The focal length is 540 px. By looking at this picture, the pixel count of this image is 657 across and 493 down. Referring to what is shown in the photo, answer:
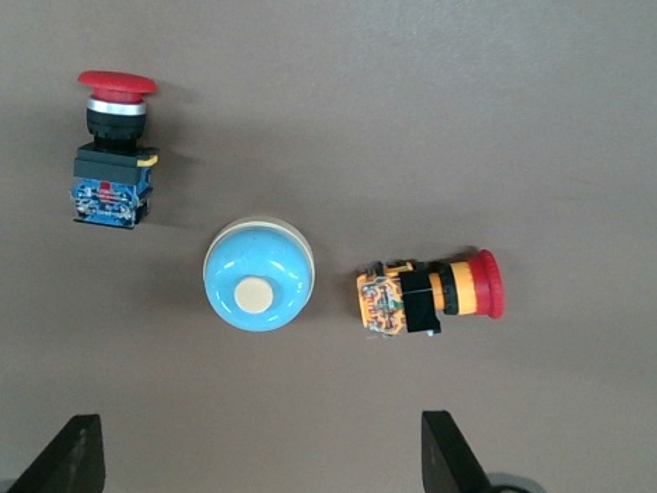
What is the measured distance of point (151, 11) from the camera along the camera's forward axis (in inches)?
10.79

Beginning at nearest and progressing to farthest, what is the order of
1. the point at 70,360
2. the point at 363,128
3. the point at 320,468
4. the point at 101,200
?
the point at 101,200 → the point at 363,128 → the point at 70,360 → the point at 320,468

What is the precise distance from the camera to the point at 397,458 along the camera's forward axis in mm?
359

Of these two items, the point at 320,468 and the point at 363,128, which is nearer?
the point at 363,128

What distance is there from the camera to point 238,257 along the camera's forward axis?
0.283 metres

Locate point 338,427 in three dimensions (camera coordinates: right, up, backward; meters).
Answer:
(0.006, -0.116, -0.351)

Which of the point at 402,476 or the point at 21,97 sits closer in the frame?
the point at 21,97

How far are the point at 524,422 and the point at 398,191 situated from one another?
0.565ft

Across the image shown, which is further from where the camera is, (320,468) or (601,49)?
(320,468)

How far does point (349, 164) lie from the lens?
0.991ft

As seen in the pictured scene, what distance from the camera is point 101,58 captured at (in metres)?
0.280

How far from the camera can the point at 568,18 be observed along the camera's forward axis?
0.931 feet

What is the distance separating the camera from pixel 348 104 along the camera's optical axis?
29.2cm

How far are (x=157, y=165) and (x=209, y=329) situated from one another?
10.3 centimetres

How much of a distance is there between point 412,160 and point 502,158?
0.050 m

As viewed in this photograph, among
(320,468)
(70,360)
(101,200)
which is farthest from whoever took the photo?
(320,468)

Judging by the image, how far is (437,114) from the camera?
296 millimetres

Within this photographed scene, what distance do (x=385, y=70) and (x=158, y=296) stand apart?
0.604ft

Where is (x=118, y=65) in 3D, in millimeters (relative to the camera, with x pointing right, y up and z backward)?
(-113, 98, -281)

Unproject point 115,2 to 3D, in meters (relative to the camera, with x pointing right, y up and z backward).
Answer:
(-0.112, 0.128, -0.272)

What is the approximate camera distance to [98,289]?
0.318 meters

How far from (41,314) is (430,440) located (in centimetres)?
27.1

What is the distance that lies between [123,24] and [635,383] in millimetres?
367
